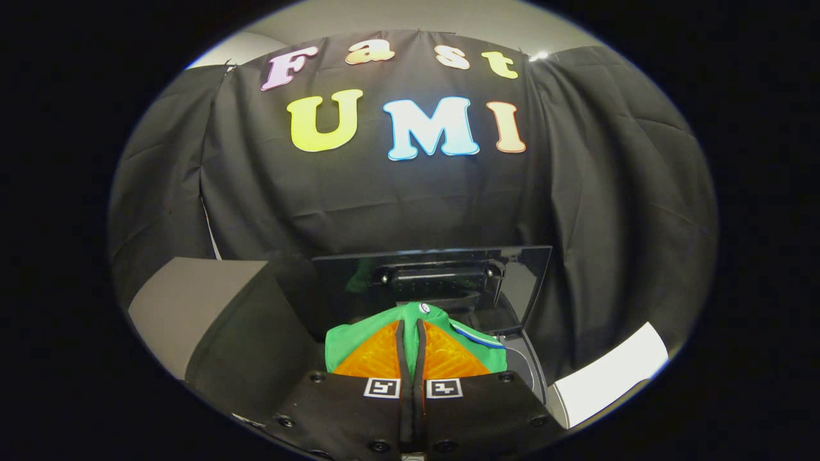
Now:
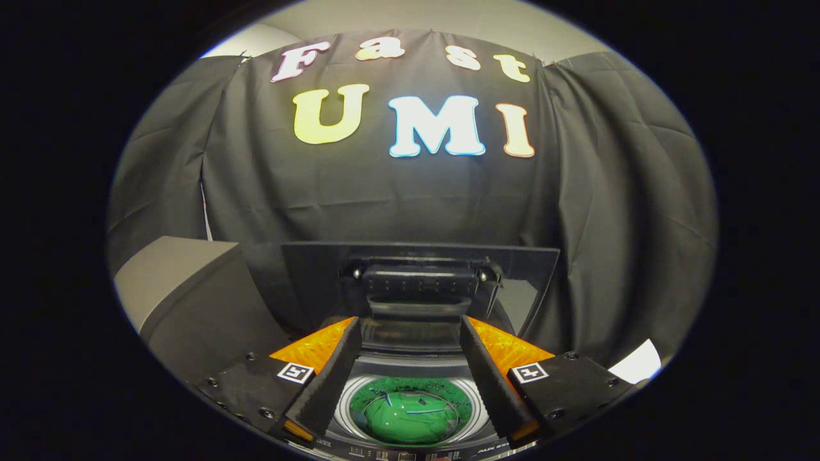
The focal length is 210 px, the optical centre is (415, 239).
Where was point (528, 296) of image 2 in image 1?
[527, 284]
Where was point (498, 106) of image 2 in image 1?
[489, 104]
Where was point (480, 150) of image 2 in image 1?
[475, 149]
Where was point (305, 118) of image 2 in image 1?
[302, 126]
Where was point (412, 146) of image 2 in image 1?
[410, 149]
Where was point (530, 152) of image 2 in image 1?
[522, 148]
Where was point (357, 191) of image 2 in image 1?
[360, 195]
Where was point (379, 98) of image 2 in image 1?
[373, 103]
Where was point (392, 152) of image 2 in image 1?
[390, 156]
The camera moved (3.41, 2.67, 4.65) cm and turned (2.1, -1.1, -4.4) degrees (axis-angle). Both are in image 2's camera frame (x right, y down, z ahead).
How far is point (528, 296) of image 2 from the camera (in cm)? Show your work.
In image 1: (527, 284)
Lens distortion: too large to triangulate
Depth ≈ 26.2 cm
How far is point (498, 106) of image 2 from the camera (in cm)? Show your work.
In image 1: (489, 104)
Lens distortion: too large to triangulate
Depth ≈ 66.5 cm
